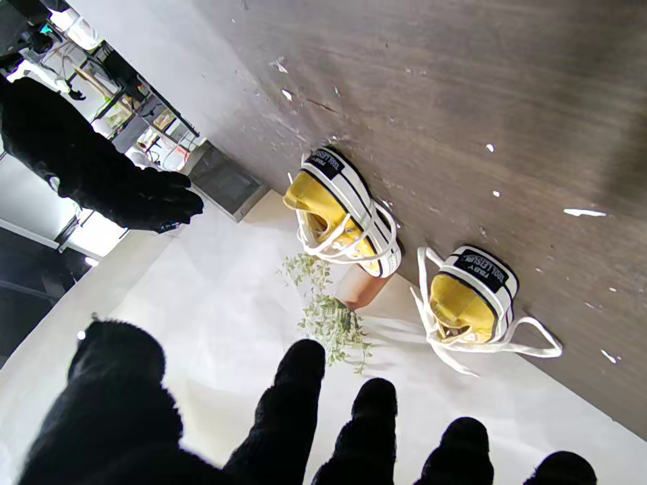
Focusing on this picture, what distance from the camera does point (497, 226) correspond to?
251 mm

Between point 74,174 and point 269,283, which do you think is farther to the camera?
point 269,283

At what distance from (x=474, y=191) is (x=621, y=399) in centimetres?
30.8

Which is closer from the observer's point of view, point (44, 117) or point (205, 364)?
point (44, 117)

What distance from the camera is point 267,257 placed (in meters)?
0.798

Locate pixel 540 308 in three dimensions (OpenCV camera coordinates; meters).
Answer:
(0.197, 0.060, 0.317)

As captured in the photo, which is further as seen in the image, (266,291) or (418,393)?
(266,291)

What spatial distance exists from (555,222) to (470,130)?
7.0 cm

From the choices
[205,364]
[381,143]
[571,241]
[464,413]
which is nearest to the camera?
[571,241]

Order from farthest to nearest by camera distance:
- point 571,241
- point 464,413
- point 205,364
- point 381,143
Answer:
point 205,364
point 464,413
point 381,143
point 571,241

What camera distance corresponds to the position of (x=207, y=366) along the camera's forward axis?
2.415 feet

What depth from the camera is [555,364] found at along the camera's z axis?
0.413m

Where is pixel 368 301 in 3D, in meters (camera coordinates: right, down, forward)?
(0.082, 0.106, 0.652)

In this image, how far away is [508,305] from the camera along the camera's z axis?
0.299 meters

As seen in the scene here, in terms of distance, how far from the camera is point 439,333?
351 mm

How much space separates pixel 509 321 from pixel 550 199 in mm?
185

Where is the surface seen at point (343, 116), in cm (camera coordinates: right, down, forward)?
(1.6, -9.8, 29.2)

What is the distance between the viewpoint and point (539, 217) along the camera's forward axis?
20.1 centimetres

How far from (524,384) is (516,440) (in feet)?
0.243

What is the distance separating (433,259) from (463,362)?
0.211 meters

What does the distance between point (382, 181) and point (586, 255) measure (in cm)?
19.1

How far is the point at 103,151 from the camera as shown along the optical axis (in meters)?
0.334

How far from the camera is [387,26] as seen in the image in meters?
0.168
